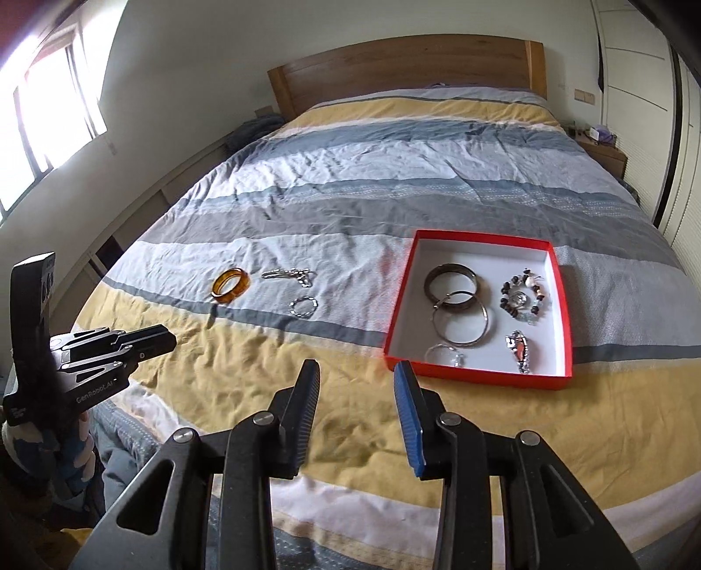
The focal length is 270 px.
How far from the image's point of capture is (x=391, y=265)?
1.299 feet

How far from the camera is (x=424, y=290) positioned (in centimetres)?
34.9

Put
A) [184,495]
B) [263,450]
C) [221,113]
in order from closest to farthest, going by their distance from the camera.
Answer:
[184,495], [263,450], [221,113]

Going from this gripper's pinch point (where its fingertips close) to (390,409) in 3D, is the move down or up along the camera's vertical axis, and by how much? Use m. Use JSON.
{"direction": "down", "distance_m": 0.075}

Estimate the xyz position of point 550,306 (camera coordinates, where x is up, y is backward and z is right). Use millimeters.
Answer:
(-10, -282, 250)

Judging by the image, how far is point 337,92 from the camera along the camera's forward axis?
1.426m

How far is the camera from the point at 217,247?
0.567 m

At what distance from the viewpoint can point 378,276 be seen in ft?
1.265

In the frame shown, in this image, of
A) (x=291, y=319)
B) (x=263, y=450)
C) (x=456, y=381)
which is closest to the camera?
(x=263, y=450)

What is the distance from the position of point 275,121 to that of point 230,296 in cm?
182.8

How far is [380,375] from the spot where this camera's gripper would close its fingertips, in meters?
0.169

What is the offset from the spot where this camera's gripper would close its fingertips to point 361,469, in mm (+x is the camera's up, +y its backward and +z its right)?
(-131, -98, 3)

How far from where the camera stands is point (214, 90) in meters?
1.342

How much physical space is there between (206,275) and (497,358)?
1.742 feet

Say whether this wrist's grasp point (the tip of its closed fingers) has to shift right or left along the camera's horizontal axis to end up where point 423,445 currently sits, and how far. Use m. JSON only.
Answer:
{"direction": "right", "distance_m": 0.019}

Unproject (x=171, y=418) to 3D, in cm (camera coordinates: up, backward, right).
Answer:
(-17.0, -29.1, -26.5)

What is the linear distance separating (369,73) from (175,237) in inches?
59.66

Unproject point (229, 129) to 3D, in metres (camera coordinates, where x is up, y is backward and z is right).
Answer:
(1.335, -1.648, -1.002)

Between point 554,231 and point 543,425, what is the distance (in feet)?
1.088

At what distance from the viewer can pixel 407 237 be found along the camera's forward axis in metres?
0.433

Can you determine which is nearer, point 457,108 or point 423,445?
point 423,445

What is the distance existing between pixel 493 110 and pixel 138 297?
5.151 feet

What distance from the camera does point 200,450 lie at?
64mm

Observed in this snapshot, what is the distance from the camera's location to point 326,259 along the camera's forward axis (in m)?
0.443

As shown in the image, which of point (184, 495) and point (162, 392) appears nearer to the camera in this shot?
point (184, 495)

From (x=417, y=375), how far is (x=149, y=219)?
5.782ft

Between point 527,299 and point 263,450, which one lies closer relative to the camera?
point 263,450
